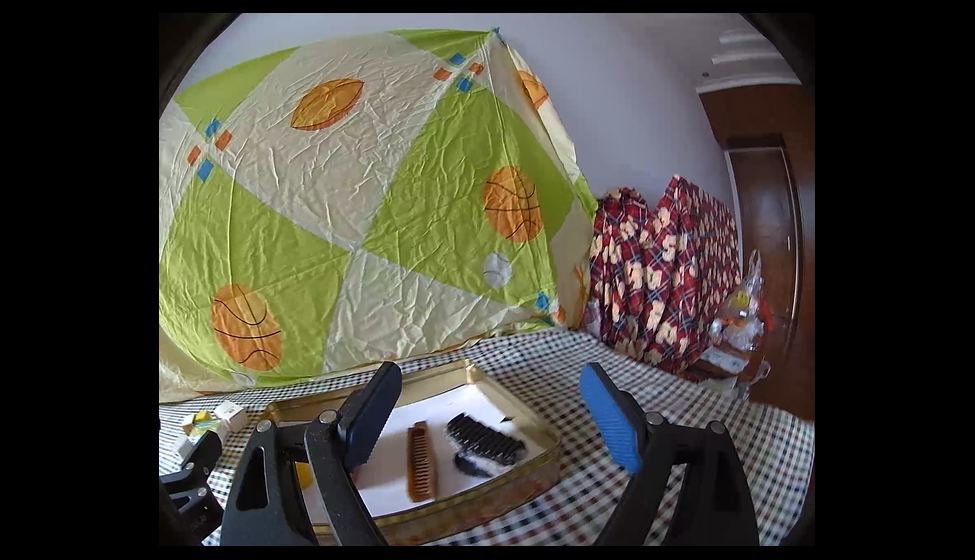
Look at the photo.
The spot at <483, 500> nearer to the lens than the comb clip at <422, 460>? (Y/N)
Y.
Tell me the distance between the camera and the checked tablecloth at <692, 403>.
About 20.6 centimetres.
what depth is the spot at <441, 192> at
About 41.8 centimetres.
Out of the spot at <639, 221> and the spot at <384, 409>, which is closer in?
The spot at <384, 409>.
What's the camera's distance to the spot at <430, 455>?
About 19.3 centimetres.
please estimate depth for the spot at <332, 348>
About 35.8 centimetres.
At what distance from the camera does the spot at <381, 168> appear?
About 36.2 centimetres.
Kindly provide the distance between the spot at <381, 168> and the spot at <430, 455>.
About 42.1 centimetres.
